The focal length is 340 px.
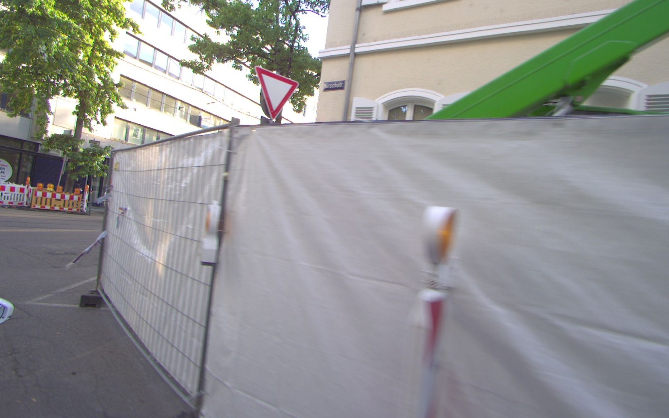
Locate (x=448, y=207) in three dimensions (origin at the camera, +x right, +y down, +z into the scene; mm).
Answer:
(419, -38, 1279)

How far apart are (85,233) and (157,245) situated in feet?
36.9

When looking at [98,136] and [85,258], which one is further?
[98,136]

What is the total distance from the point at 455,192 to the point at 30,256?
896 cm

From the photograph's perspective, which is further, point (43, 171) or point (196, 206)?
point (43, 171)

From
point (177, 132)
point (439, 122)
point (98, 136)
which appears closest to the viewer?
point (439, 122)

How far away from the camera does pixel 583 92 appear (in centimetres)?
123

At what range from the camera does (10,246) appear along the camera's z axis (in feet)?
25.5

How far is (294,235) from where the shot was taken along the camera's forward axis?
1850 mm

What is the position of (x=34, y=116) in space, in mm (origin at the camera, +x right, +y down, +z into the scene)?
(-18641, -6094, 21277)

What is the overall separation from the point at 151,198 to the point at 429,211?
9.38 ft

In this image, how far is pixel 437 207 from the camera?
127cm

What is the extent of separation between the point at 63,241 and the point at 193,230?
9.62 m

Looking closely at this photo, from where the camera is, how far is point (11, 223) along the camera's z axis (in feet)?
38.6

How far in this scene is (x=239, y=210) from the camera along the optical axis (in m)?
2.09

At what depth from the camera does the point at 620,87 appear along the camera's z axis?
116cm

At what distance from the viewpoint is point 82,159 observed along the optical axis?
1973cm

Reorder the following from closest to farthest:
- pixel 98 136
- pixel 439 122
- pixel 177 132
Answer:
pixel 439 122, pixel 98 136, pixel 177 132

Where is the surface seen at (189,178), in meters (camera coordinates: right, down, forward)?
(-1.14, -0.30, 2.67)

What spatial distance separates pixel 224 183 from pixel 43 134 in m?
22.2

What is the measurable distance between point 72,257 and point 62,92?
55.1 ft

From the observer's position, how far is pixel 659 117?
102cm

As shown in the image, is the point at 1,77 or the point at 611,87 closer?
the point at 611,87
